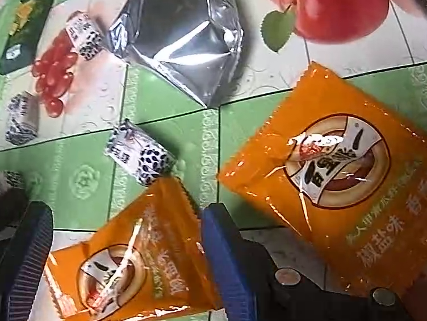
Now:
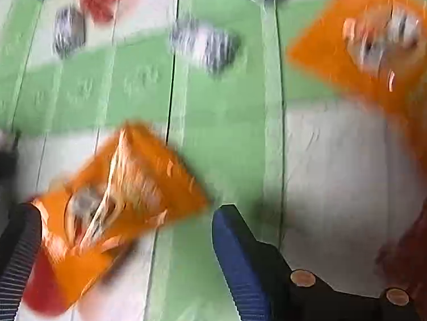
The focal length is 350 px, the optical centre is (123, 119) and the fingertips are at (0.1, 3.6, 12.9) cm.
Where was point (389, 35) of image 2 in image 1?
[339, 152]
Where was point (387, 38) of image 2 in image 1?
[336, 157]
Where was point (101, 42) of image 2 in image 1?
[52, 132]
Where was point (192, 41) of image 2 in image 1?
[127, 153]
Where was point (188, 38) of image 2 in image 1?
[123, 149]
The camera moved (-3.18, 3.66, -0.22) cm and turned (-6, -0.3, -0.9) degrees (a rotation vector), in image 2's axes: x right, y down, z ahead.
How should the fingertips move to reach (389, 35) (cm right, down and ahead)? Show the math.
Match in image 1: (339, 152)
Lens distortion: too large to triangulate
Estimated depth ~ 11.1 cm
Right of the camera ~ 11.0 cm
Down from the camera ~ -3.5 cm
Offset = (right, down, depth) - fingertips = (11.0, -3.5, 11.1) - (0.1, 3.6, 12.9) = (10.9, -7.1, -1.8) cm
Would the fingertips close on that exact spot? no
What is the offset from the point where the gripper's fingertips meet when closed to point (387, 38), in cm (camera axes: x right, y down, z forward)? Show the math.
Match in image 1: (336, 157)
Lens distortion: too large to triangulate
Estimated depth ~ 11.1 cm
Right of the camera ~ 10.9 cm
Down from the camera ~ -3.3 cm
Offset = (right, down, depth) - fingertips = (10.9, -3.3, 11.1) - (0.1, 3.6, 12.9) = (10.8, -6.9, -1.8) cm
Would the fingertips close on that exact spot? no
